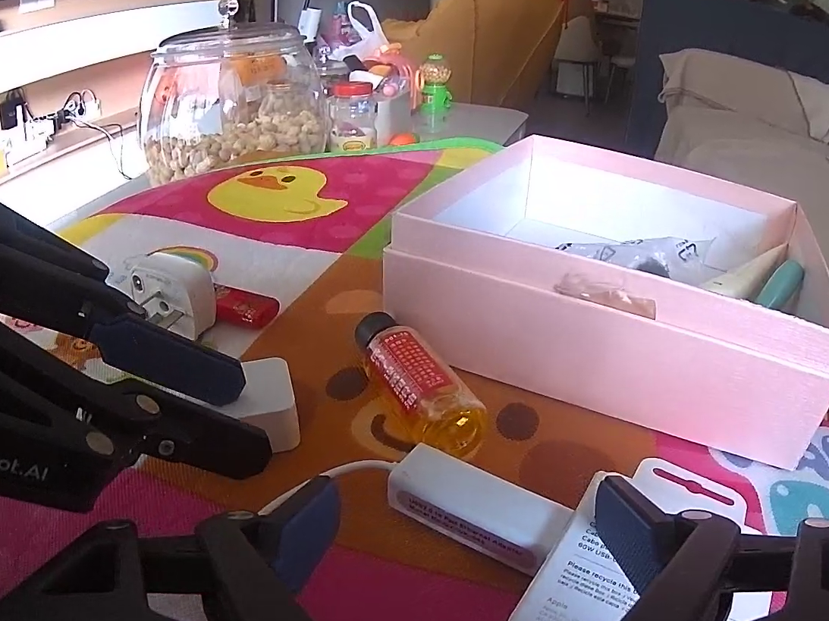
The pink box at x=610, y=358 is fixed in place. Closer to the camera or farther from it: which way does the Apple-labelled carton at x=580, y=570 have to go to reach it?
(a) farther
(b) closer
(a)
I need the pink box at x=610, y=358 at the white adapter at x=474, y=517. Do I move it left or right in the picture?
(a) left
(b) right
(a)
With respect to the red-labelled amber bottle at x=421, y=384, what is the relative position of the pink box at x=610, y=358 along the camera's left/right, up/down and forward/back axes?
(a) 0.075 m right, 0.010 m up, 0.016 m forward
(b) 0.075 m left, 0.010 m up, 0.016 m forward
(a)
